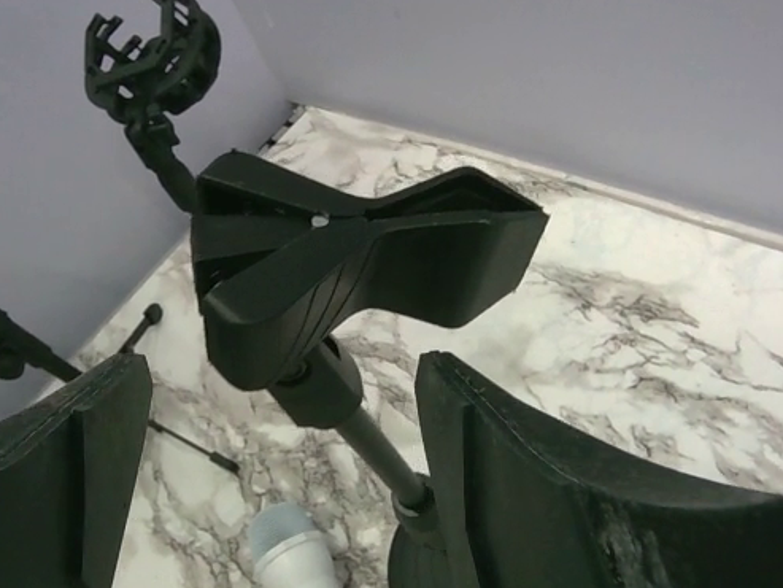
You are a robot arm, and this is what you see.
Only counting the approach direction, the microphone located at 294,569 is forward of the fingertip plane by one inch.
